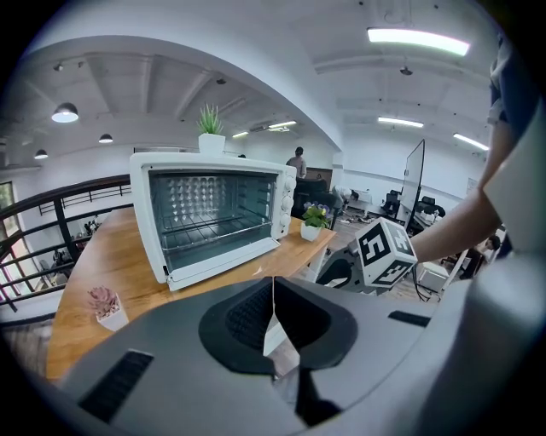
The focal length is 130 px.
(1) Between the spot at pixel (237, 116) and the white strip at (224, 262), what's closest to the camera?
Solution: the white strip at (224, 262)
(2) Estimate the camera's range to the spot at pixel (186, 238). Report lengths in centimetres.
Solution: 37.2 centimetres
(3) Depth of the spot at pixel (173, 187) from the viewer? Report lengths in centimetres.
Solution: 36.8 centimetres
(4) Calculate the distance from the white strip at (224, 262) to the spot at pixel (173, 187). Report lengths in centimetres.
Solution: 30.9 centimetres
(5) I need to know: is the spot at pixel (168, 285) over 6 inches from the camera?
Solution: yep
